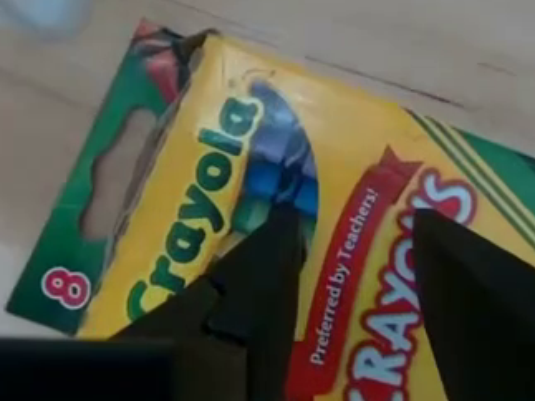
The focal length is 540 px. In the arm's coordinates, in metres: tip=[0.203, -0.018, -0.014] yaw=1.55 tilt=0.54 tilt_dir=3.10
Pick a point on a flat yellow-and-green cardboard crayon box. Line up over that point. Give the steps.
Flat yellow-and-green cardboard crayon box: at (322, 236)
Where the gripper would land: (359, 229)
Error right in the picture: about -0.008 m
Error up in the picture: about -0.001 m
Picture right, in the arm's axes = (cos(yaw), sin(yaw)) = (cos(1.55), sin(1.55)) = (0.021, 1.000)
Picture up, in the arm's axes = (-sin(yaw), cos(yaw)) = (-1.000, 0.021)
Move = error right * picture right + error up * picture up = -0.008 * (0.021, 1.000) + (-0.001) * (-1.000, 0.021) = (0.001, -0.008) m
New position = tip + move = (0.203, -0.018) + (0.001, -0.008) = (0.204, -0.026) m
Distance to move = sqrt(0.001^2 + (-0.008)^2) = 0.008 m
Lined up already (within 0.02 m)? 0.008 < 0.02, so yes
